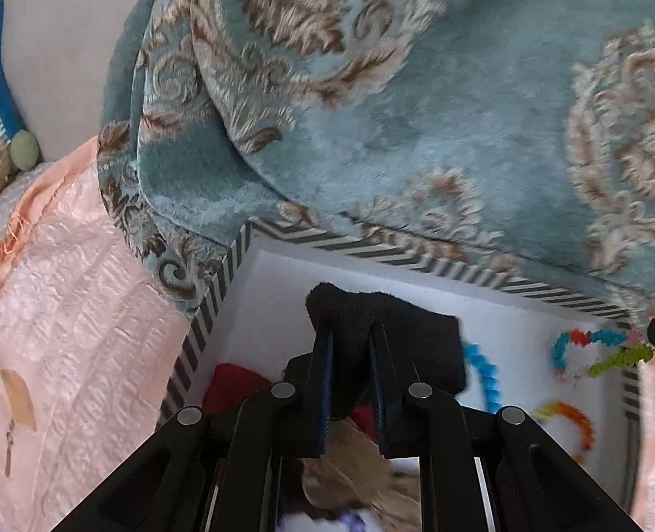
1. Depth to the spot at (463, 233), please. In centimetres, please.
Its depth is about 20.4 centimeters.
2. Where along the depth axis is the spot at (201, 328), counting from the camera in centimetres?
Depth: 16.0 centimeters.
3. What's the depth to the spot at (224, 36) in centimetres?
Roughly 13.7 centimeters from the viewpoint.
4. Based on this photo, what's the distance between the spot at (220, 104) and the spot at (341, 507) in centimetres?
Approximately 24.0 centimeters.
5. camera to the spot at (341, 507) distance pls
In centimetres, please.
The depth is 10.9 centimeters.
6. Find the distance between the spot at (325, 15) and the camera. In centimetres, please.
Approximately 15.6 centimeters.
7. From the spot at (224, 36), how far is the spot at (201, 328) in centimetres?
Close to 17.4 centimeters.
